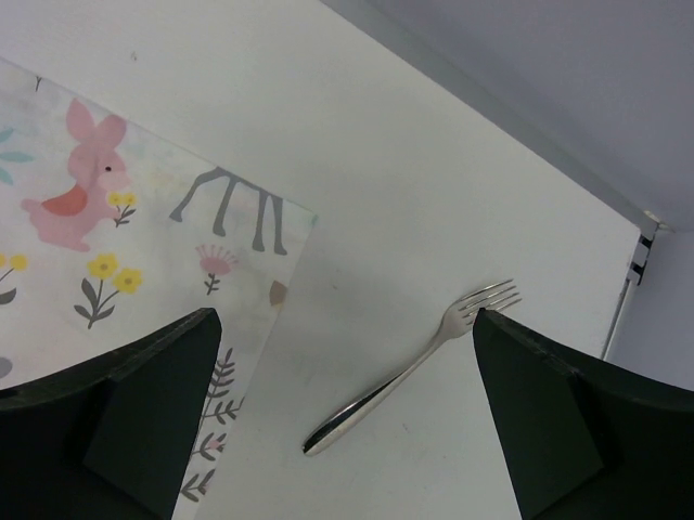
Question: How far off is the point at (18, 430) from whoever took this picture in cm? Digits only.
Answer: 6.1

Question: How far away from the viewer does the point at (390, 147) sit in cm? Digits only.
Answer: 29.4

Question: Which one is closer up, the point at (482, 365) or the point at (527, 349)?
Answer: point at (527, 349)

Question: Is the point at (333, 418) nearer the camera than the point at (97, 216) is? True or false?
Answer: False

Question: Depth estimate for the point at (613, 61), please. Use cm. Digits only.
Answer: 25.8

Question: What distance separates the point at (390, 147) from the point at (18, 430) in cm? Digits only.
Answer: 26.6

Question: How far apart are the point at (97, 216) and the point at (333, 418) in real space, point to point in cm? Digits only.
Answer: 19.3

